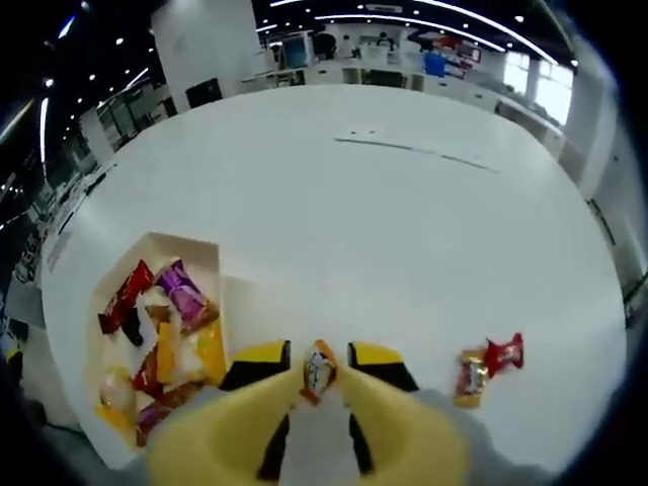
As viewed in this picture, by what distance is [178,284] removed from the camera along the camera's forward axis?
0.475 feet

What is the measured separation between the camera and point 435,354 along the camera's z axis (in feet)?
0.398

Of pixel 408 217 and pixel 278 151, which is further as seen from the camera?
pixel 278 151

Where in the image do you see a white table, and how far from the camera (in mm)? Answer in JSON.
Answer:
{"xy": [385, 203], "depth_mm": 217}

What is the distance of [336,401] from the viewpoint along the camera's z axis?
4.37 inches

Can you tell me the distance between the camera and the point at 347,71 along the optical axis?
164.8 centimetres

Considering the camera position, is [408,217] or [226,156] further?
[226,156]

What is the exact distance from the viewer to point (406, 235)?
18.9 cm

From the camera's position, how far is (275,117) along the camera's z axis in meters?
0.441

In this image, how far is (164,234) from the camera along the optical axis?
169 mm

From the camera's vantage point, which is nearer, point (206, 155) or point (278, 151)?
point (278, 151)

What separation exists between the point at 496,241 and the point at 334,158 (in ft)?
0.769

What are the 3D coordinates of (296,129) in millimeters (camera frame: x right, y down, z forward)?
(-49, -230, 372)

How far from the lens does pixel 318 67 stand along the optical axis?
1.533m

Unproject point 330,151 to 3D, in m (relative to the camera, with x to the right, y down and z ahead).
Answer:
(0.014, -0.142, 0.297)

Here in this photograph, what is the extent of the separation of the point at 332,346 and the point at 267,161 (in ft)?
0.882

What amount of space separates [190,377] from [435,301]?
187mm

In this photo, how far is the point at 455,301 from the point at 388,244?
0.078 metres

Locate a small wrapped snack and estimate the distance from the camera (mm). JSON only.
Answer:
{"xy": [318, 373], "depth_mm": 101}
